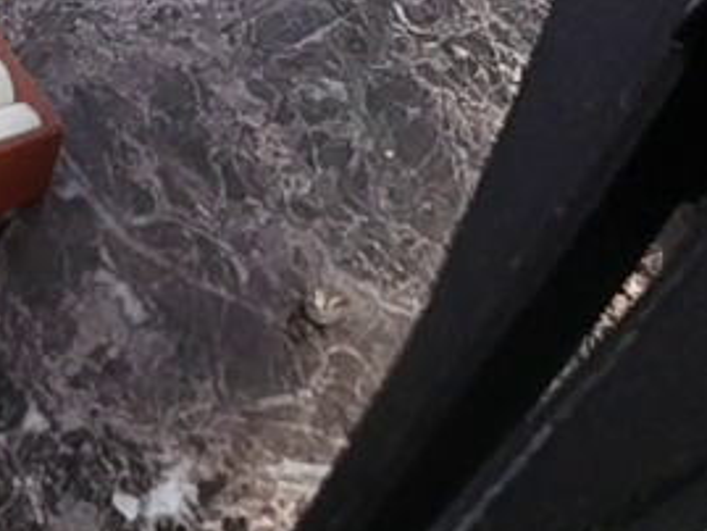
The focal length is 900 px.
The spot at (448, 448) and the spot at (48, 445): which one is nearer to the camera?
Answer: spot at (448, 448)
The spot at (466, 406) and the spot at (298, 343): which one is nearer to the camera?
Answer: spot at (466, 406)
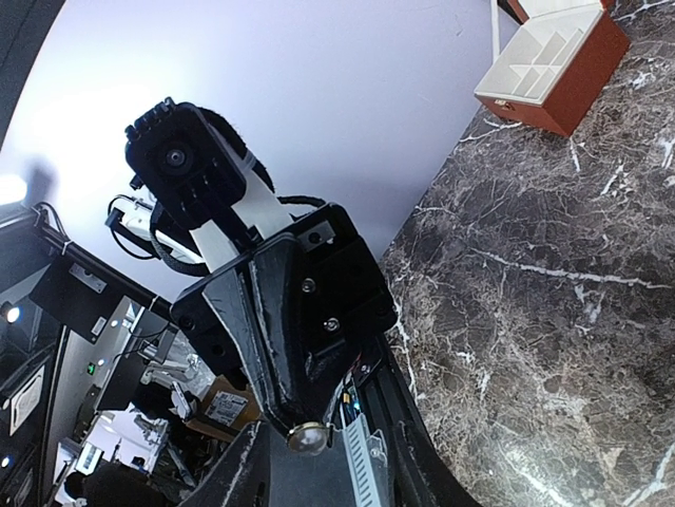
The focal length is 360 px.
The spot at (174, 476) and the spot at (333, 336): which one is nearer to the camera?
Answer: spot at (333, 336)
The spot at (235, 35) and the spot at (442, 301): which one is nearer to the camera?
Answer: spot at (442, 301)
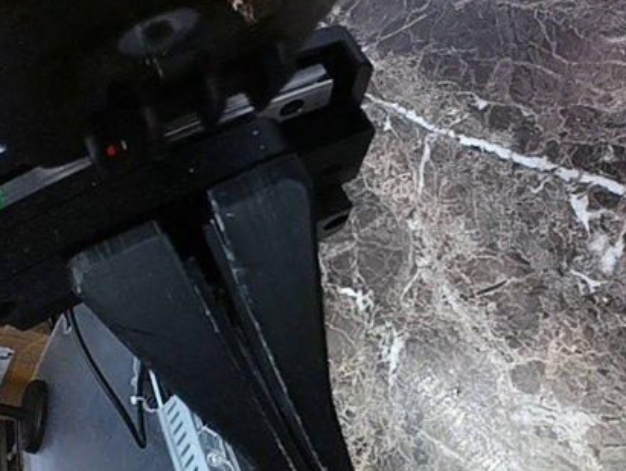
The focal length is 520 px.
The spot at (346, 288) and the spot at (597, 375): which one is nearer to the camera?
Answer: spot at (597, 375)
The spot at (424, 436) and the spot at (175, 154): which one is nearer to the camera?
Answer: spot at (175, 154)
